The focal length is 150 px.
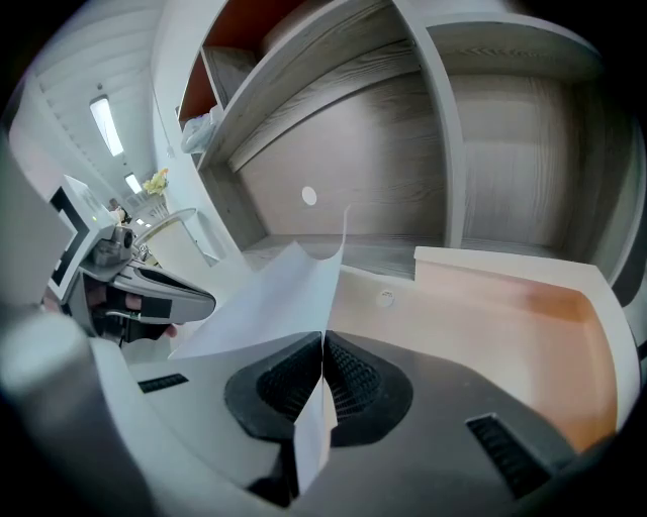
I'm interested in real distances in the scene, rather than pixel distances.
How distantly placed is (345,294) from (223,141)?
458 millimetres

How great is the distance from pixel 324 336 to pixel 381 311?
3.76 inches

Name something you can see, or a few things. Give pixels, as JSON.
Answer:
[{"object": "sheet", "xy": [273, 298]}, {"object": "tray", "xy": [527, 323]}]

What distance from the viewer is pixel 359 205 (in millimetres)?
313

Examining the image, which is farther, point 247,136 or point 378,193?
point 247,136

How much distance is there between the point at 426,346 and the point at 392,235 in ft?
0.763

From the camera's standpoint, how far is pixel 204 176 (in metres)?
0.408

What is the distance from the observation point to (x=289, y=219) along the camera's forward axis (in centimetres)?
47.6

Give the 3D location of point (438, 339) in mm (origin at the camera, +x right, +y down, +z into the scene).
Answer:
(114, 81, 116)

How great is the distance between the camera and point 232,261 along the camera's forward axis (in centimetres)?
50.7

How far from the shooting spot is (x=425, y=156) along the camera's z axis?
0.612 feet

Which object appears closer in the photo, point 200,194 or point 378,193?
point 378,193

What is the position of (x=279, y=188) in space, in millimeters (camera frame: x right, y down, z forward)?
(-124, -205, 419)

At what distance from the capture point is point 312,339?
3.68 inches

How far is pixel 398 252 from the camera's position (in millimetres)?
248

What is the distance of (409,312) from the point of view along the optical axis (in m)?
0.152

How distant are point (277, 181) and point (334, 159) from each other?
7.83 inches
